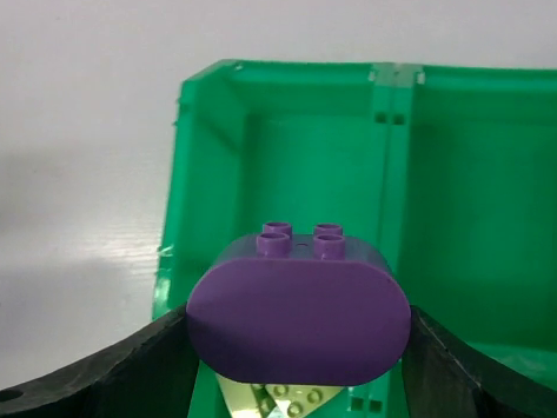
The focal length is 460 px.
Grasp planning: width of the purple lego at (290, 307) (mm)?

around 60 millimeters

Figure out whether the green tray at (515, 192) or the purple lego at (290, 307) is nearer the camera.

the purple lego

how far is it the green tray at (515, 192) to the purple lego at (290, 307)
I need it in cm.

around 23.4 centimeters

